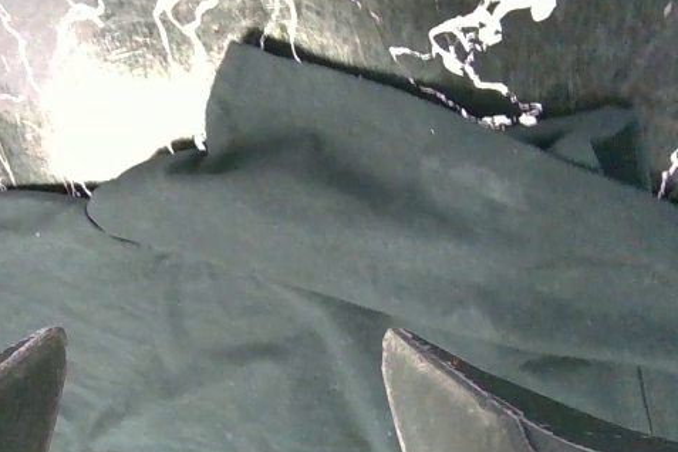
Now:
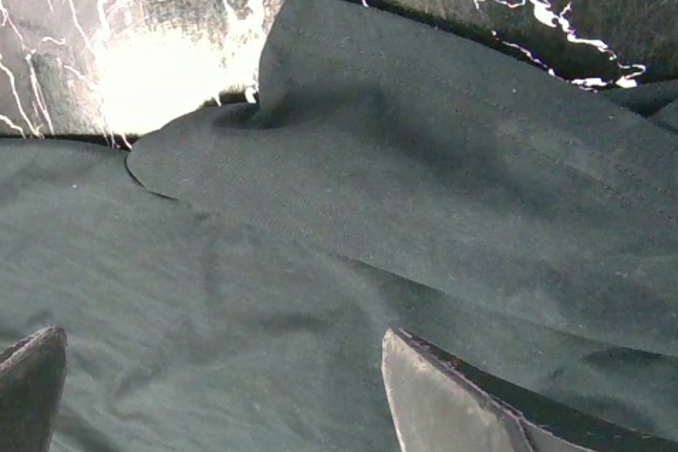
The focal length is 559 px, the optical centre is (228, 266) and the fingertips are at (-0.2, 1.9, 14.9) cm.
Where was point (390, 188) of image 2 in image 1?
[331, 222]
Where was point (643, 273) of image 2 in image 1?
[559, 287]
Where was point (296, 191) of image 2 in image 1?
[246, 229]
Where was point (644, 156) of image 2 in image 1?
[547, 184]
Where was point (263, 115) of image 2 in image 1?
[212, 161]
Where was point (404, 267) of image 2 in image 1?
[351, 294]
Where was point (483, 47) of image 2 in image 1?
[403, 93]
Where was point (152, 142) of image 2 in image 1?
[110, 190]
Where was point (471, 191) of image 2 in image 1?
[403, 221]
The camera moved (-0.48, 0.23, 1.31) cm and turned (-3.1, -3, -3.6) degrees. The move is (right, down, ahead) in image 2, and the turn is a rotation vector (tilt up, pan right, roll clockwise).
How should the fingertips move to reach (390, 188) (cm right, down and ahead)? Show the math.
In image 1: (331, 222)
Lens distortion: small
With the camera's turn undone = (331, 222) rotated by (3.1, 3, 3.6) degrees = (366, 198)
Disparity in x = 366 - 390 = -24 px
Pixels from centre = 366 - 228 = 138 px
Depth = (focal length * move right - pixels from centre * move ahead) / disparity = (559 * (-0.48) - 138 * 1.31) / (-24) = (-268.32 - 180.78) / (-24) = -449.1 / (-24) = 18.7 cm
Right of the camera = (x - centre x) * depth / focal length = (390 - 228) * 18.7 / 559 = 5.4 cm
Down from the camera = (y - centre y) * depth / focal length = (188 - 266) * 18.7 / 559 = -2.6 cm
From the fingertips = (right, down, depth) - fingertips = (5.4, -2.6, 18.7) - (-0.2, 1.9, 14.9) = (5.6, -4.5, 3.8) cm
Between the fingers? no
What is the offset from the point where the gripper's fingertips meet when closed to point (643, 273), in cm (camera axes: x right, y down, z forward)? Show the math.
In image 1: (559, 287)
Lens distortion: small
With the camera's turn undone = (559, 287) rotated by (3.1, 3, 3.6) degrees = (598, 279)
Disparity in x = 598 - 643 = -45 px
Pixels from centre = 598 - 228 = 370 px
Depth = (focal length * move right - pixels from centre * move ahead) / disparity = (559 * (-0.48) - 370 * 1.31) / (-45) = (-268.32 - 484.7) / (-45) = -753.02 / (-45) = 16.7 cm
Right of the camera ~ 12.6 cm
Down from the camera ~ 0.2 cm
From the fingertips = (right, down, depth) - fingertips = (12.6, 0.2, 16.7) - (-0.2, 1.9, 14.9) = (12.8, -1.7, 1.8) cm
Between the fingers? no
